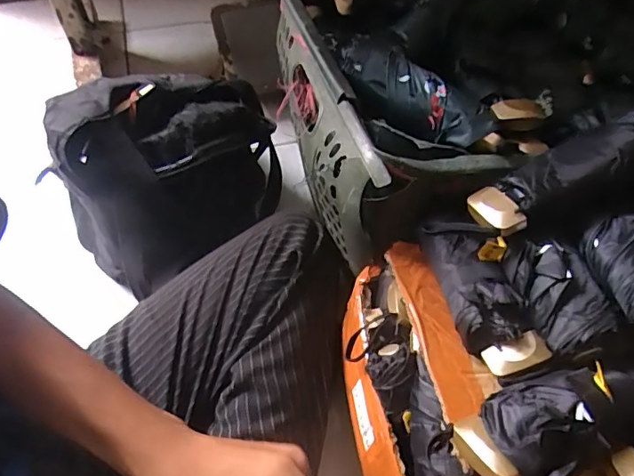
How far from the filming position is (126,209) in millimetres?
600

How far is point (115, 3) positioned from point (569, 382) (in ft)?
3.543

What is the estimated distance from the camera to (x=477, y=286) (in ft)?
1.309

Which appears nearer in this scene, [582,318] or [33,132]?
[582,318]

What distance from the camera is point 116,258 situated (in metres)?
0.652

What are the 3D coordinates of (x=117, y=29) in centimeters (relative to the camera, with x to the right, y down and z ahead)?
(-40.1, -41.9, 101.3)

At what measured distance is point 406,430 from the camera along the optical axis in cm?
42.6

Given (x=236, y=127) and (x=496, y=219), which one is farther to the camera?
(x=236, y=127)

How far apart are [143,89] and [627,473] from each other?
2.005 feet

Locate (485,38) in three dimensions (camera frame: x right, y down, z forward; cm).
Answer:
(20.3, -24.1, 60.5)

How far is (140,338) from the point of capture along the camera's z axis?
0.525 meters

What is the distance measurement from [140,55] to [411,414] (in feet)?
2.901

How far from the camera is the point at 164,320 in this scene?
1.747ft

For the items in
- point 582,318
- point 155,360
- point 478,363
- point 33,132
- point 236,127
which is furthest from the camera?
point 33,132

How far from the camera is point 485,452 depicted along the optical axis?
12.85 inches

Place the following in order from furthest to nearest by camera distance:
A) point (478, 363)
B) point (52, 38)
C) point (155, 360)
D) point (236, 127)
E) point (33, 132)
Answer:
point (33, 132)
point (52, 38)
point (236, 127)
point (155, 360)
point (478, 363)

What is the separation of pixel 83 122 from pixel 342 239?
1.047 ft

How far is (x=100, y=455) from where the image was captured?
30.2cm

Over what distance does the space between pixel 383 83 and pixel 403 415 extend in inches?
11.38

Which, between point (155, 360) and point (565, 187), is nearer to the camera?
point (565, 187)

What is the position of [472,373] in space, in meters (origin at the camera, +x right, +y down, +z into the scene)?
(0.126, 0.109, 0.405)

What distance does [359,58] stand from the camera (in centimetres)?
45.5

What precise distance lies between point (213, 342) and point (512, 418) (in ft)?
1.017
